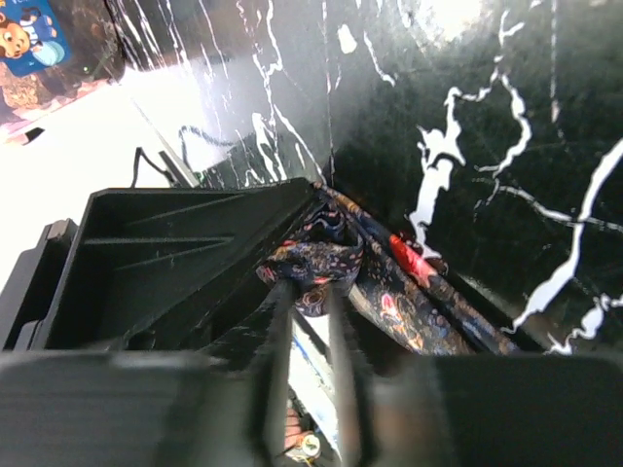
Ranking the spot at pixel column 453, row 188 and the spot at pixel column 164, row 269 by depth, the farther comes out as the spot at pixel column 164, row 269.
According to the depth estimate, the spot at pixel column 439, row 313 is 120 mm from the camera.
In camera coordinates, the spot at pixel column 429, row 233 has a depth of 108 mm.
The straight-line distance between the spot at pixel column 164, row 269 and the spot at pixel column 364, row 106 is 84 mm.
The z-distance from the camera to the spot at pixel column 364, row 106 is 102 mm.
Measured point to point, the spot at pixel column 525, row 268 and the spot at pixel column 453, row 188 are 24 mm apart.
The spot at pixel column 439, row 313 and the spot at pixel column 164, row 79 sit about 285 mm from each other.
